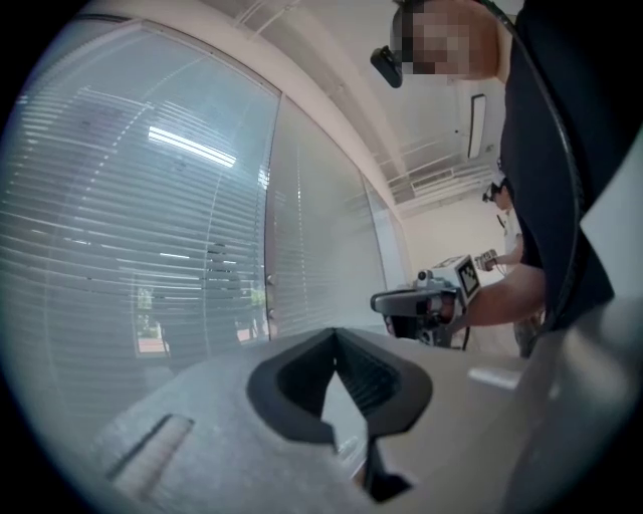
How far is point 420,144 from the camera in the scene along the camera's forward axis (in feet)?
6.681

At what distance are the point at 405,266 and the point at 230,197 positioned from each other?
2407 millimetres

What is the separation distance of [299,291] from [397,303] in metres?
0.385

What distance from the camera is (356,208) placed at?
111.8 centimetres

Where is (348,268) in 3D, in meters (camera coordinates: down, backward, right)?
(0.075, -0.812, 0.120)

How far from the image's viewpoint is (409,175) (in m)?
2.728

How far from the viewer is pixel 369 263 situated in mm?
1056

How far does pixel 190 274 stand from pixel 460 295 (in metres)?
0.517

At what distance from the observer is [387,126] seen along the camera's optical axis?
1832mm

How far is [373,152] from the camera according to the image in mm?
2365

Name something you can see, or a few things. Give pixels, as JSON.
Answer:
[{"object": "blinds", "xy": [132, 232]}]

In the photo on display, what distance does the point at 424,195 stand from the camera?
8.414ft

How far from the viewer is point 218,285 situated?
0.326 meters

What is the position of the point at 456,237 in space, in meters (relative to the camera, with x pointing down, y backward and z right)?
(-0.350, -2.504, 2.638)

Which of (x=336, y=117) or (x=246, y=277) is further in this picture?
(x=336, y=117)

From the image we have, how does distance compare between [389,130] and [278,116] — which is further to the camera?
[389,130]

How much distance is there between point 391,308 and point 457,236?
11.443 ft

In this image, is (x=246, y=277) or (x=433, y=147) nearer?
(x=246, y=277)
